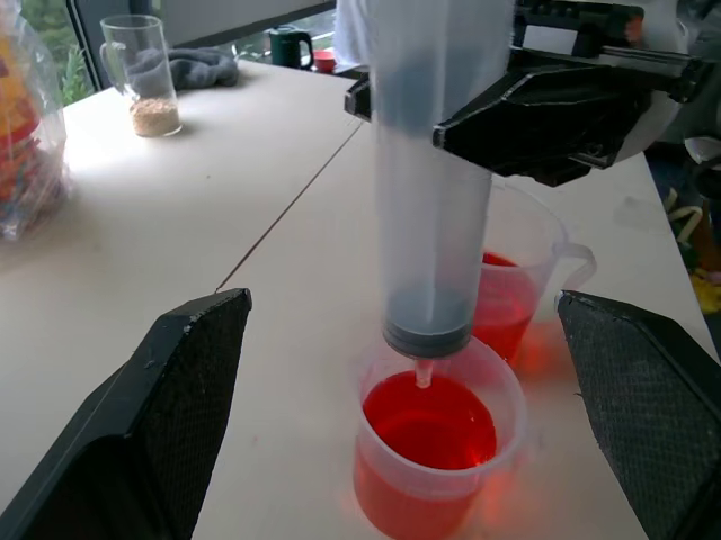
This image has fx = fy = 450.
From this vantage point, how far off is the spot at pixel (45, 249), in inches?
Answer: 14.5 in.
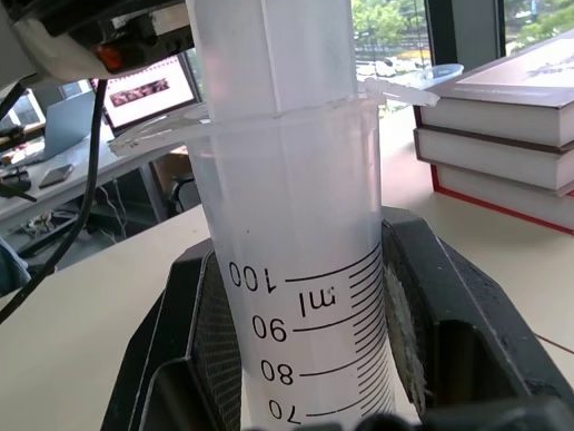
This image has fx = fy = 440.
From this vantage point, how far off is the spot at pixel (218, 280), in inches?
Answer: 3.2 in.
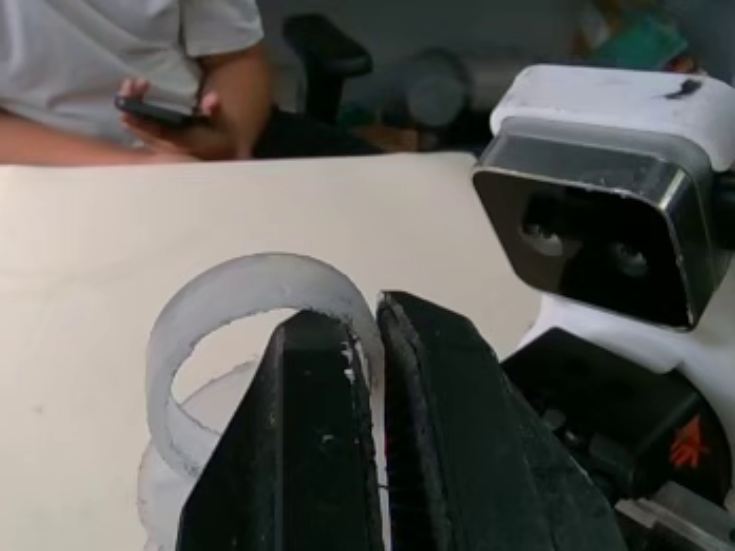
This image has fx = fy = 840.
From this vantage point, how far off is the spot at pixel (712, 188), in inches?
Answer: 5.9 in.
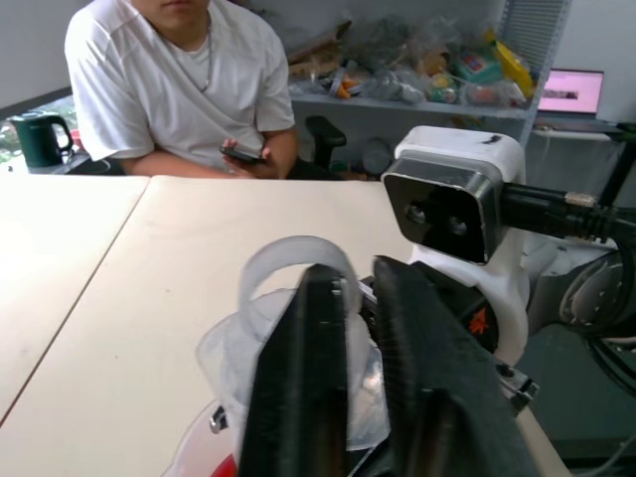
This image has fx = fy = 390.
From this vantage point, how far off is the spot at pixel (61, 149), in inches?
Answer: 54.1 in.
